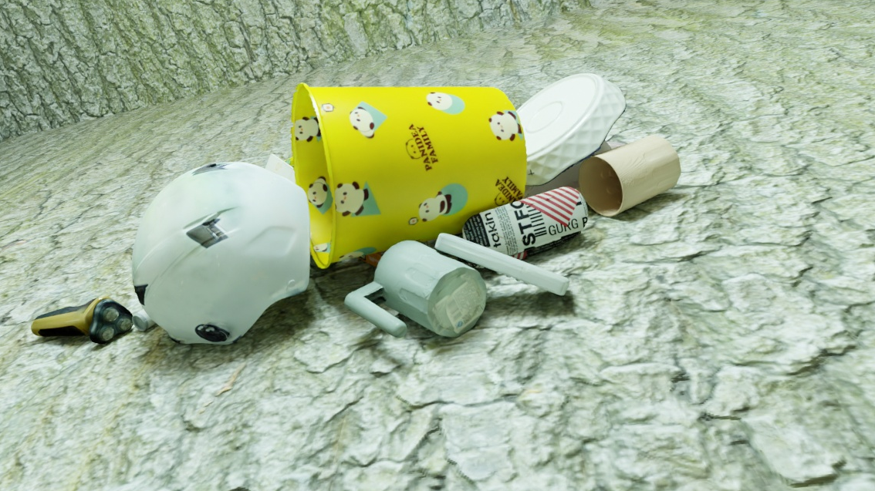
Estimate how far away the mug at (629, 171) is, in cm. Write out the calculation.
Opposite edges: (583, 196), (676, 151)
Real span across the line of sight ≈ 14.0 cm
Span in pixels = sqrt((676 - 583)^2 + (196 - 151)^2) = 103 px
Focal length ≈ 710 px
Depth = focal length * real span / span in pixels = 710 * 14.0 / 103 = 96.5 cm
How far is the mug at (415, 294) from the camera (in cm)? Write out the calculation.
Opposite edges: (344, 299), (485, 299)
Real span across the line of sight ≈ 15.3 cm
Span in pixels = 485 - 344 = 141 px
Depth = focal length * real span / span in pixels = 710 * 15.3 / 141 = 77.0 cm
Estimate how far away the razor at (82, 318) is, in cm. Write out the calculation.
Opposite edges: (37, 335), (127, 309)
Real span across the line of sight ≈ 12.9 cm
Span in pixels = sqrt((127 - 37)^2 + (335 - 309)^2) = 94 px
Depth = focal length * real span / span in pixels = 710 * 12.9 / 94 = 97.4 cm
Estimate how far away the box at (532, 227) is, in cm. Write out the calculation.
Opposite edges: (462, 237), (583, 198)
Real span across the line of sight ≈ 16.1 cm
Span in pixels = sqrt((583 - 462)^2 + (237 - 198)^2) = 127 px
Depth = focal length * real span / span in pixels = 710 * 16.1 / 127 = 90.0 cm
